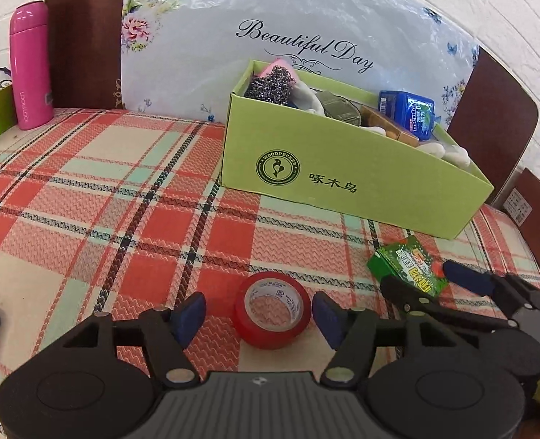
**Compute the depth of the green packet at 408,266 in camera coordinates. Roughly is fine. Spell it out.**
Nineteen centimetres

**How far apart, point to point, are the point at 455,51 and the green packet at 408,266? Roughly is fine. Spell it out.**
Thirty-one centimetres

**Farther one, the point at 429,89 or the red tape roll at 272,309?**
The point at 429,89

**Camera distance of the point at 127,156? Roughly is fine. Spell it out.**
Twenty-four centimetres

